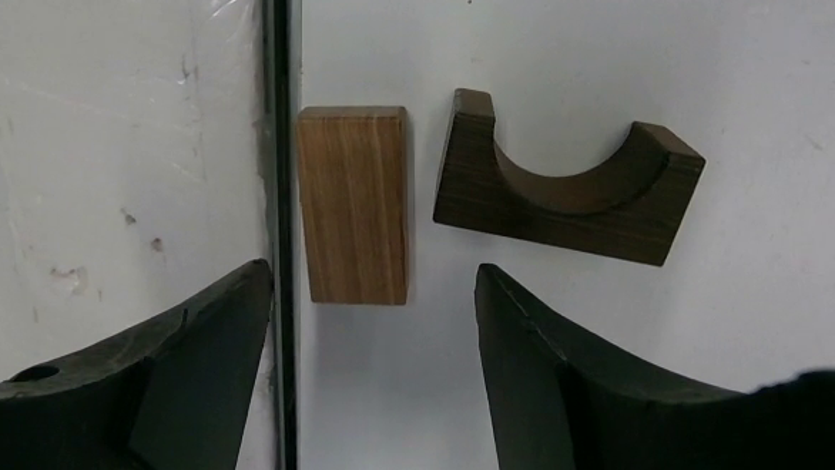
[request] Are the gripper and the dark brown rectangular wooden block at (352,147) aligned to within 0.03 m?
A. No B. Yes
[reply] B. Yes
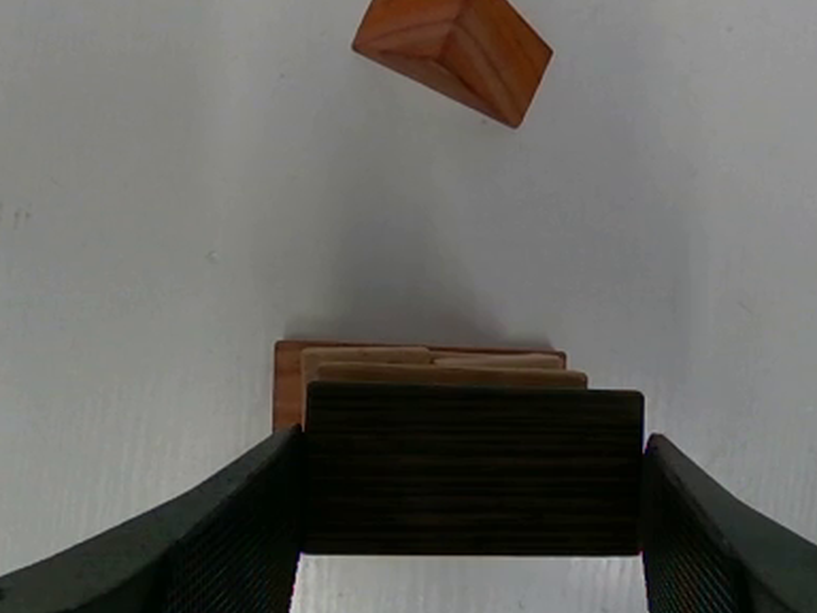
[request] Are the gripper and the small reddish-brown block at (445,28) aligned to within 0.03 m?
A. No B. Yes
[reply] B. Yes
